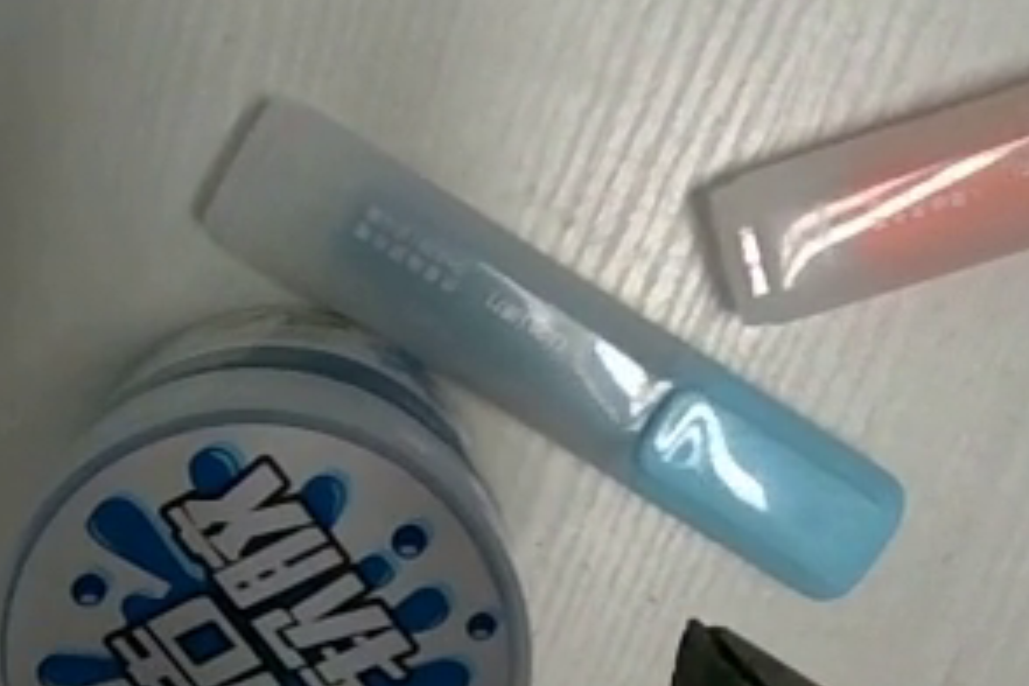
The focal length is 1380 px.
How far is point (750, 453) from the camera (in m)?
0.208
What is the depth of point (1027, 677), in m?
0.234
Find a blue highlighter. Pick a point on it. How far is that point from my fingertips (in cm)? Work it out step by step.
Where the fingertips would meet: at (306, 660), depth ~ 14.9 cm
Blue highlighter: at (330, 215), depth ~ 20.2 cm
Ahead = object depth - fingertip depth = 20.2 - 14.9 = 5.3 cm
Right of the fingertips ~ 0.1 cm
Down from the fingertips ~ -6.0 cm
Distance = sqrt(ahead**2 + right**2 + down**2) = sqrt(5.3**2 + 0.1**2 + (-6.0)**2) = 8.0 cm
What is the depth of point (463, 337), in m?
0.206
